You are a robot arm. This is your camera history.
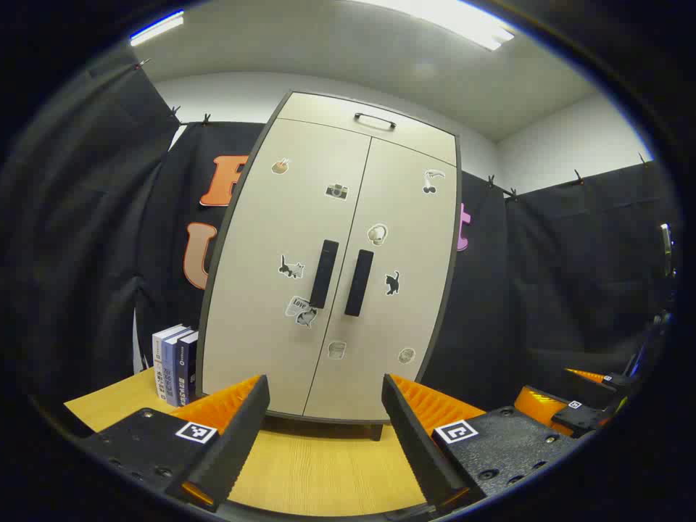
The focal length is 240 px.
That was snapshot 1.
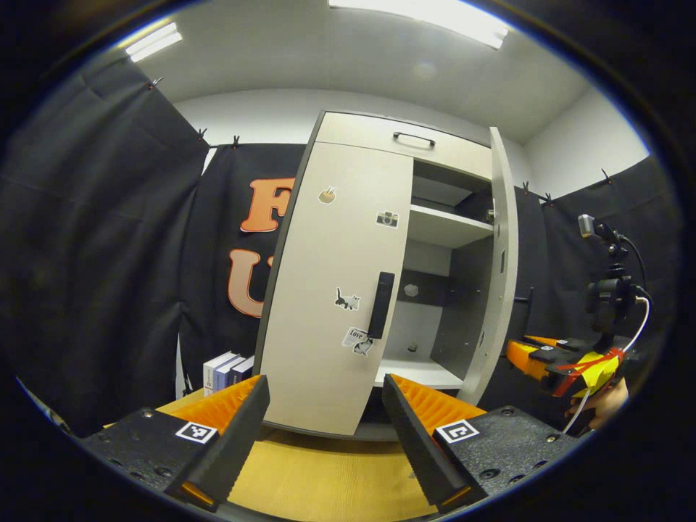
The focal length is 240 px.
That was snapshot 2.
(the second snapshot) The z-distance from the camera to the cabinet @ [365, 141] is 20.4 inches.
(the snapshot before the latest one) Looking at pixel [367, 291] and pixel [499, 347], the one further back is pixel [499, 347].
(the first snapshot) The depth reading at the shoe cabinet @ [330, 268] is 17.1 inches.
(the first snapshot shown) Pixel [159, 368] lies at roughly 15.1 inches from the camera.
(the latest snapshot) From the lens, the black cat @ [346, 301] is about 18.0 inches away.
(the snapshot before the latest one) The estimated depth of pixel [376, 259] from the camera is 19.1 inches.
